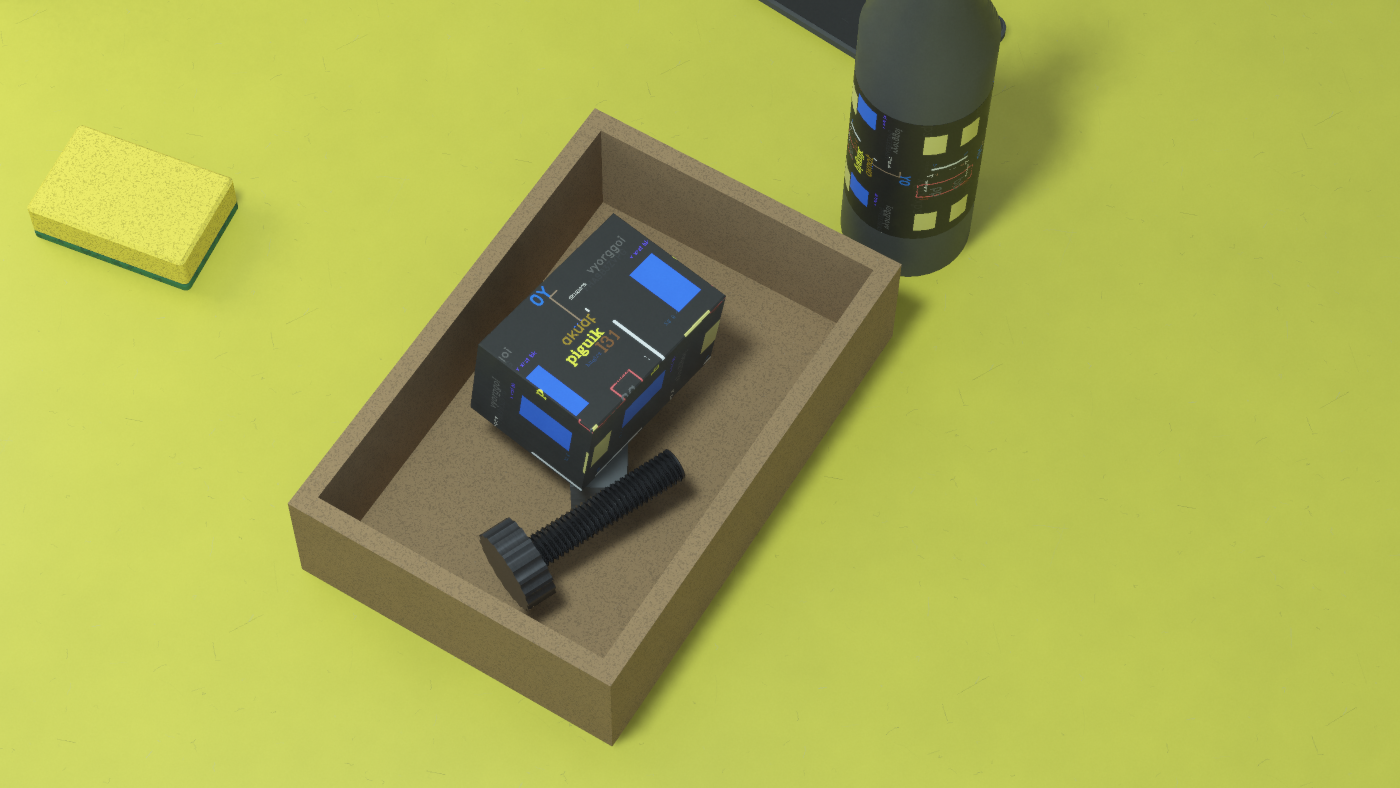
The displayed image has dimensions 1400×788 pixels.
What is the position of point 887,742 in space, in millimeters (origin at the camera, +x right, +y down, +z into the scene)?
(99, 184, 1605)

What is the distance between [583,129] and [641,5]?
16.7 cm

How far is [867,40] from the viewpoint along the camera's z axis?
5.258ft

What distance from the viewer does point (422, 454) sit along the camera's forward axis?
1.687 meters

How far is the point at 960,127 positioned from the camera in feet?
5.363

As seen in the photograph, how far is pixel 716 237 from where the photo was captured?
173.4cm

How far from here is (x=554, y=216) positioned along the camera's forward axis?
1711mm

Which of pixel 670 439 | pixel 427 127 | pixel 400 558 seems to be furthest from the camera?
pixel 427 127

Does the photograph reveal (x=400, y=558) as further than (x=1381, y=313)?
No

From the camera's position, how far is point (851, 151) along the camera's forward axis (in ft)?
5.556

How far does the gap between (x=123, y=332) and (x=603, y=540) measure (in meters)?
0.306

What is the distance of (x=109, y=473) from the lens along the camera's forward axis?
5.518ft

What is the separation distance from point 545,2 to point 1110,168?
14.10 inches

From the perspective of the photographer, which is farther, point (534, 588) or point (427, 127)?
point (427, 127)

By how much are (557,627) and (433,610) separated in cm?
7.7

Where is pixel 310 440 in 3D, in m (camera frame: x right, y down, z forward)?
(-0.218, 0.026, 1.694)

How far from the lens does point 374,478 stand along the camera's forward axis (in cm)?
165.3
